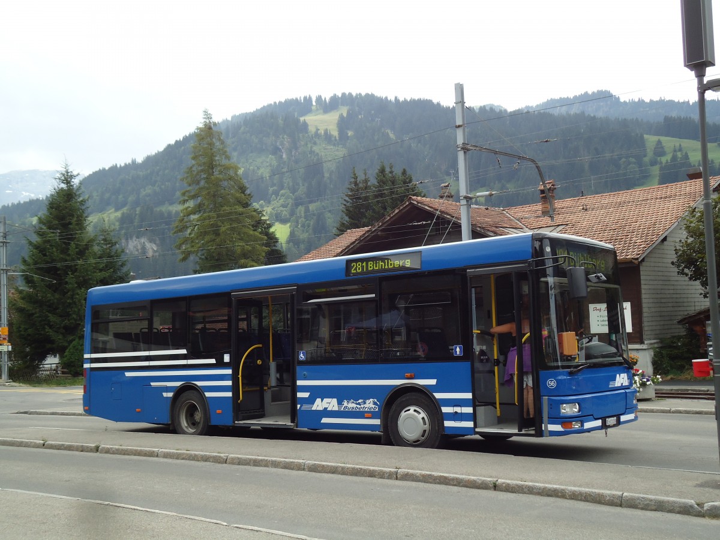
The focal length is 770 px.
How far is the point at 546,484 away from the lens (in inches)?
316

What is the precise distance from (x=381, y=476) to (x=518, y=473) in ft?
5.48

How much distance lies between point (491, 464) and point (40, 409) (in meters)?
19.9

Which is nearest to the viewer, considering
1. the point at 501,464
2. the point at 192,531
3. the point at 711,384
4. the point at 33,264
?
the point at 192,531

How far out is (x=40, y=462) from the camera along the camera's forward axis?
11961 mm

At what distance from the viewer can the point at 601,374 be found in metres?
10.5

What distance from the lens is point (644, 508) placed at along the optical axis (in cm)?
723

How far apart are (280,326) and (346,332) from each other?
1.85 m

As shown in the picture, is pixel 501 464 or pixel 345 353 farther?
pixel 345 353

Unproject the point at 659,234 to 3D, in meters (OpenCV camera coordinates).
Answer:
(11.13, -1.31, 28.77)

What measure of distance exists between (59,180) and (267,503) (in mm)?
52671

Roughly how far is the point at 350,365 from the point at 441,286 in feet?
6.85

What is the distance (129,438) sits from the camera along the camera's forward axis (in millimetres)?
14125

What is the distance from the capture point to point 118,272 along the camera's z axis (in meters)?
56.8

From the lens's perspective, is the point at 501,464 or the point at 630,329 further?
the point at 630,329

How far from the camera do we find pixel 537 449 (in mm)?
11766

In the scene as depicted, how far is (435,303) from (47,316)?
1846 inches

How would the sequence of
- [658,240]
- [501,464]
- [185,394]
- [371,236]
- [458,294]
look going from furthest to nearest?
[371,236]
[658,240]
[185,394]
[458,294]
[501,464]

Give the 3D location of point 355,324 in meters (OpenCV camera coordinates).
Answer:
(-0.07, 0.86, 12.28)

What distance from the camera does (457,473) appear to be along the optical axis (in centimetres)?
882

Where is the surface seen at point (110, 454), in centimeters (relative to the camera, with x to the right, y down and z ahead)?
(-414, 305, 1280)

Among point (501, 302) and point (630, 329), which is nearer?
point (501, 302)

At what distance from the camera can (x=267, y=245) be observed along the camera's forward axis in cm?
7412
